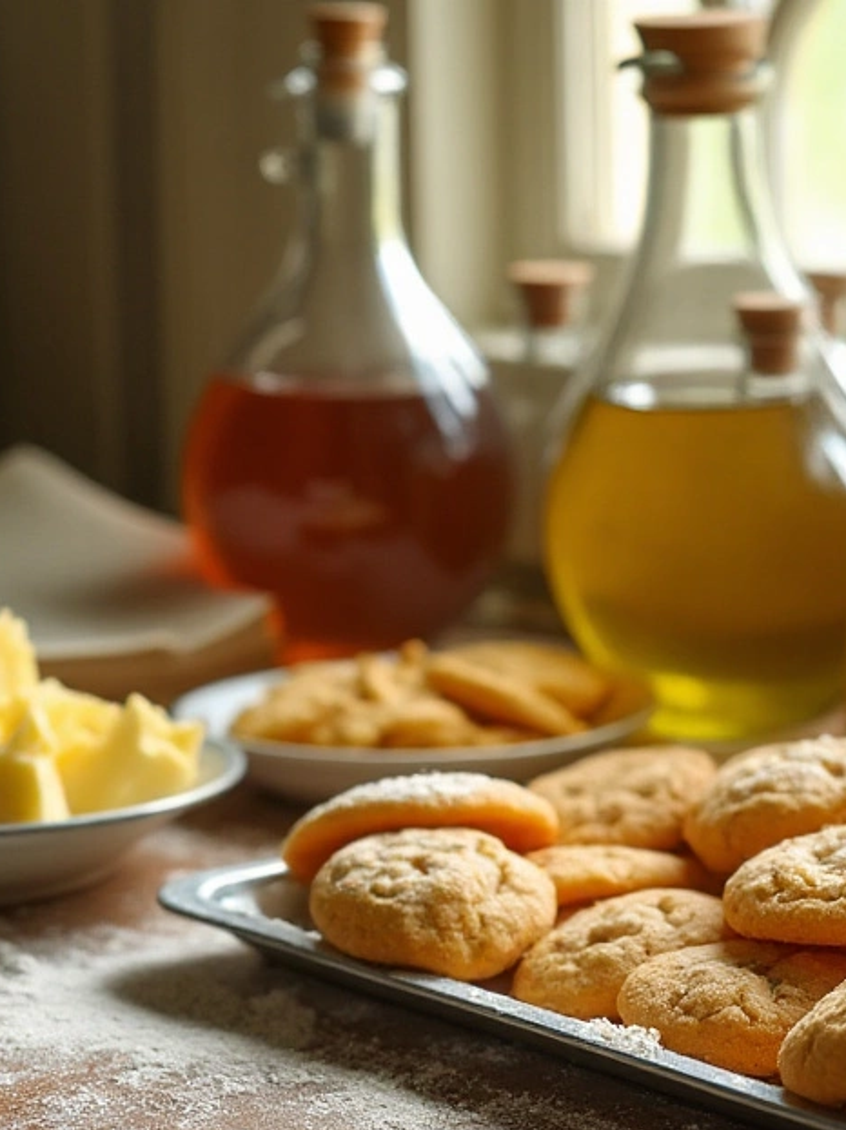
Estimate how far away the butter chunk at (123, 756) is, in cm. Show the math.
Edge pixels: (58, 763), (199, 763)
Physical size ≈ 4.9 cm
Apparent size = 199 - 58 = 141 px
Focal length ≈ 4820 px
Depth = focal length * physical size / apparent size = 4820 * 4.9 / 141 = 167.5 cm
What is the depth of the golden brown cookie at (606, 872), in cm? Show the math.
Edge pixels: (527, 855), (706, 881)
Physical size ≈ 5.9 cm
Apparent size = sqrt((706 - 527)^2 + (881 - 855)^2) = 181 px
Depth = focal length * physical size / apparent size = 4820 * 5.9 / 181 = 157.1 cm
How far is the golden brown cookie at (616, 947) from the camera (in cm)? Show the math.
Edge pixels: (534, 1005), (698, 891)
Physical size ≈ 6.2 cm
Apparent size = sqrt((698 - 534)^2 + (1005 - 891)^2) = 200 px
Depth = focal length * physical size / apparent size = 4820 * 6.2 / 200 = 149.4 cm
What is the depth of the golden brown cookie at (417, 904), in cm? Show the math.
Edge pixels: (314, 875), (554, 921)
Physical size ≈ 7.7 cm
Apparent size = sqrt((554 - 314)^2 + (921 - 875)^2) = 244 px
Depth = focal length * physical size / apparent size = 4820 * 7.7 / 244 = 152.1 cm
